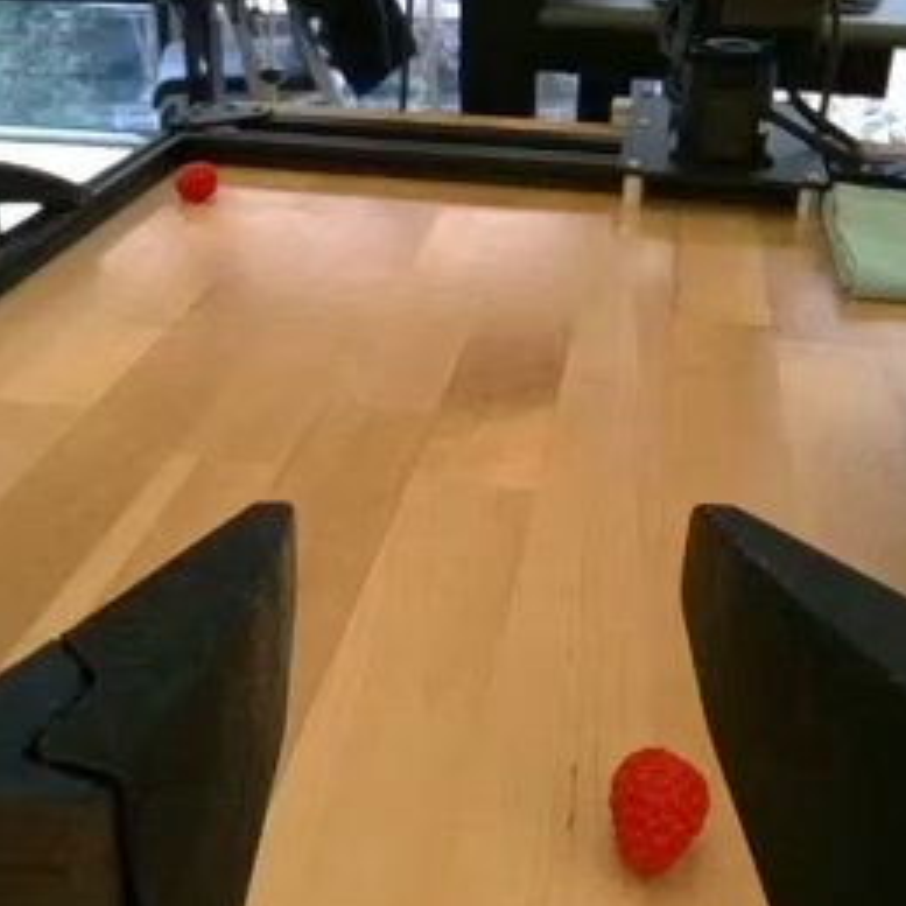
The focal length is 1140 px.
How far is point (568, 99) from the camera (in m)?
1.20
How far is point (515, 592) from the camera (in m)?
0.38
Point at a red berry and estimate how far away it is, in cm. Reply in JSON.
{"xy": [659, 795], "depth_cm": 28.3}
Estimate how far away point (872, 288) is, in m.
0.61
